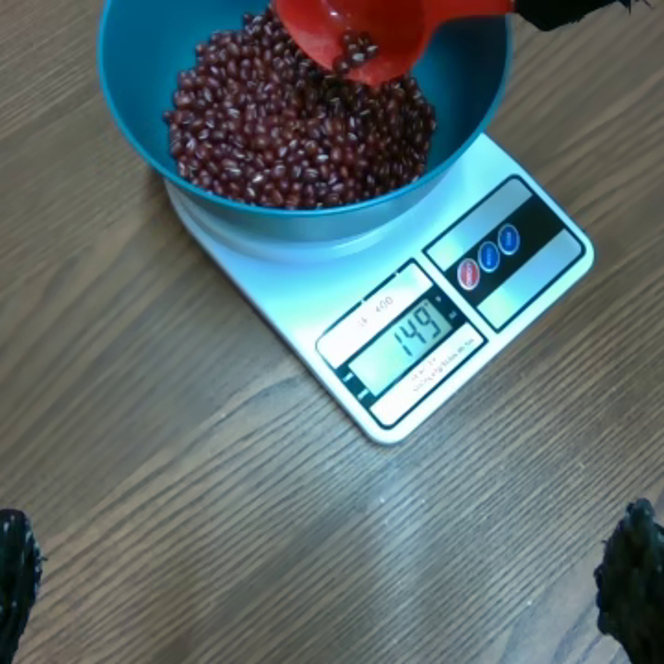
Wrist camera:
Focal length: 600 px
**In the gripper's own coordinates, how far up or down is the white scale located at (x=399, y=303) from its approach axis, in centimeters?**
4.3 cm down

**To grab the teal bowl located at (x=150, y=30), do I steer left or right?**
Left

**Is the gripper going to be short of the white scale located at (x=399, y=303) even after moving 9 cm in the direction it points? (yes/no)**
Yes

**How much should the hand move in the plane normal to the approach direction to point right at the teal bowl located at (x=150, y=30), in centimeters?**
8.0 cm left; 7.7 cm up

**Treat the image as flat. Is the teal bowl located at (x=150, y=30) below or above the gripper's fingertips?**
Above

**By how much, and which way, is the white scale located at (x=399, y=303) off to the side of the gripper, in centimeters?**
3.4 cm right

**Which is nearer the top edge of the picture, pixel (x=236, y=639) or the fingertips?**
The fingertips

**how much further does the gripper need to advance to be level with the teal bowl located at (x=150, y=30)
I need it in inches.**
Approximately 8.9 in

